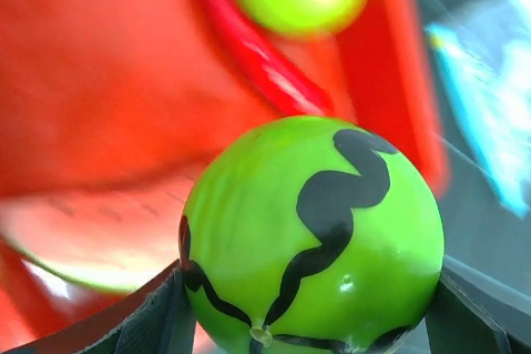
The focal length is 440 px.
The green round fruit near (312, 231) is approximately 2.8 in in width.
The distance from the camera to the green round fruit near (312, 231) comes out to 4.0 in.
